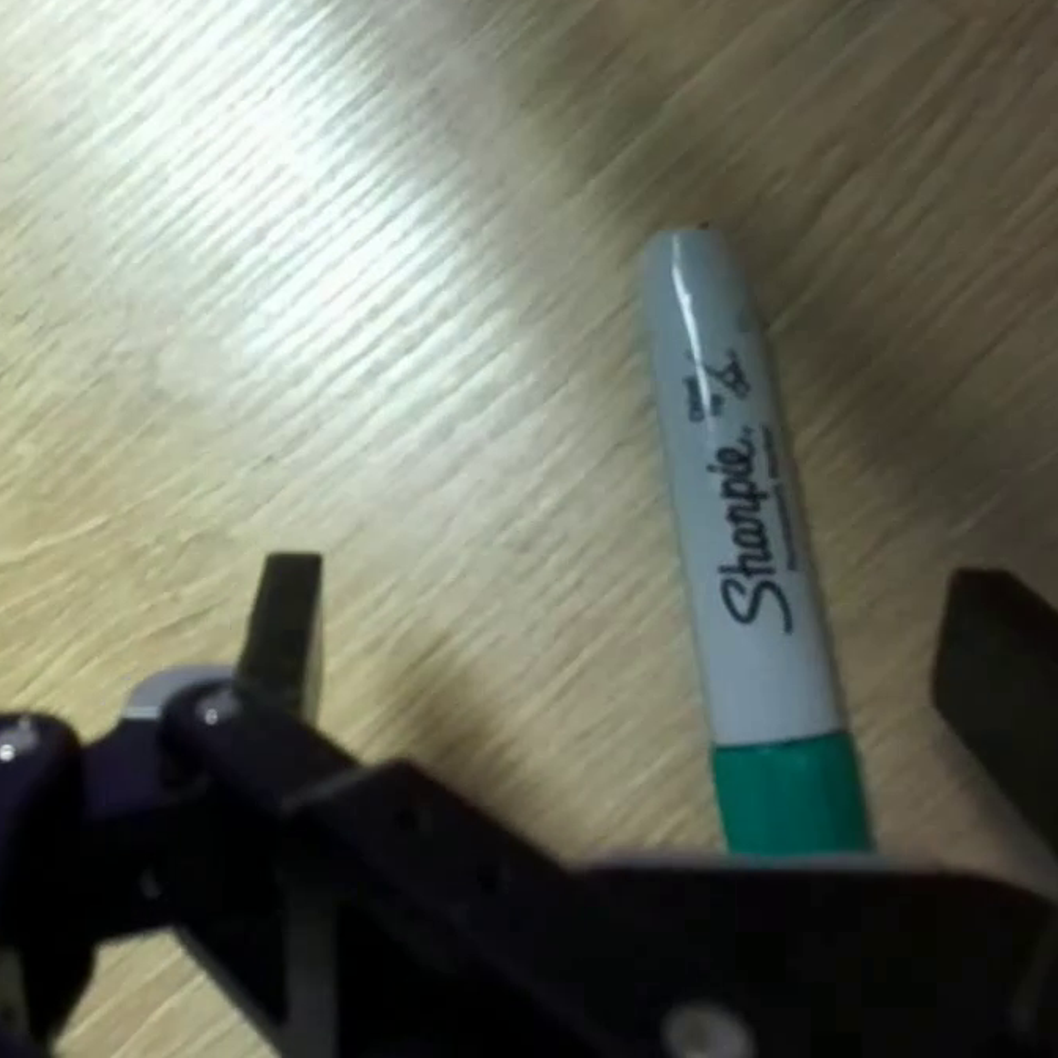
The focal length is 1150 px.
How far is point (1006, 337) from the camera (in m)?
0.200
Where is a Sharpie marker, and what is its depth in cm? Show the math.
Pixel: (784, 761)
Edge pixels: (682, 557), (804, 533)
Apparent size = √((804 - 682)² + (557 - 533)²) = 124 px
Actual size ≈ 2.1 cm
Distance from the camera = focal length · actual size / apparent size = 1150 · 2.1 / 124 = 19.5 cm
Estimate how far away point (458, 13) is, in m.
0.223
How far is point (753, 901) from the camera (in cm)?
9.2
